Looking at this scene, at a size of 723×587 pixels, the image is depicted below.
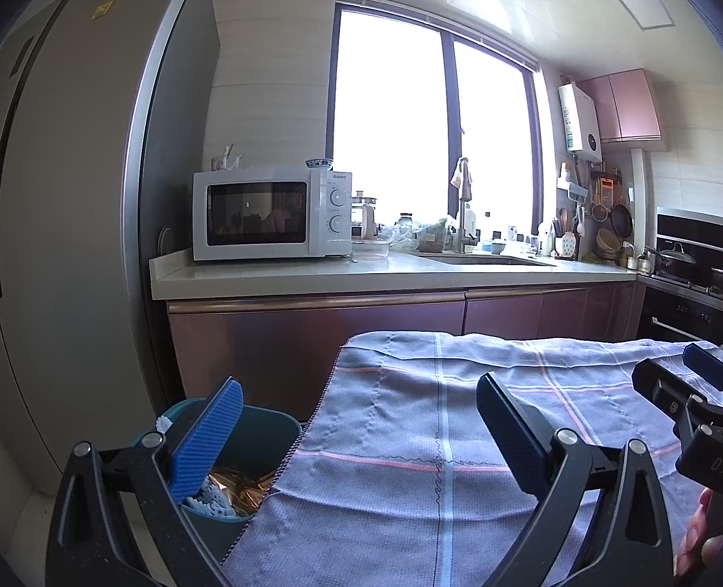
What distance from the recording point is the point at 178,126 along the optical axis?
579 mm

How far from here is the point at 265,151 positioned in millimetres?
964

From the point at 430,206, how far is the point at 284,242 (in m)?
0.849

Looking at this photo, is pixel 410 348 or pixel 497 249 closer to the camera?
pixel 410 348

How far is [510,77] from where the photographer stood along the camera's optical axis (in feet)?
4.343

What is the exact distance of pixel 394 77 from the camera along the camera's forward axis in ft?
3.730

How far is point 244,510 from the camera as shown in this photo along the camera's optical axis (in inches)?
9.65

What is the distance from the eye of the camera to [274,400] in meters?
0.606

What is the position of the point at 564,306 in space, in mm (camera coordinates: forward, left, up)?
(836, -701, -46)

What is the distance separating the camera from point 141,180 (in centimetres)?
42.4

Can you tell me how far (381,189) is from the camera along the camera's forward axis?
1.241m

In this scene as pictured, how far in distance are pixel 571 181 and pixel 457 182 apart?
1.032m

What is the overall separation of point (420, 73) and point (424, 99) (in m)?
0.160

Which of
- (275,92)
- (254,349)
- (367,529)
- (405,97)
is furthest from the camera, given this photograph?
(405,97)

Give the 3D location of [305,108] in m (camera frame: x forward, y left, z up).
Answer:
(0.969, 0.217, 0.723)

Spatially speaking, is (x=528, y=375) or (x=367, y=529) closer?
(x=367, y=529)

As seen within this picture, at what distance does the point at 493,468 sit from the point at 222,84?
131.9 cm

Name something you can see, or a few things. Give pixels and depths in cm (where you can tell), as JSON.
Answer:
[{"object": "tall grey fridge", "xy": [58, 226]}, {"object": "teal trash bin", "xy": [256, 438], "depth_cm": 33.4}, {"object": "cloth-covered table", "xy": [403, 414], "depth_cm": 26.4}, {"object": "counter", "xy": [356, 273], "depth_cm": 59.1}, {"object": "white microwave", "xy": [271, 214], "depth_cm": 69.9}, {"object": "shiny gold wrapper", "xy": [242, 480], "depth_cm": 30.6}]
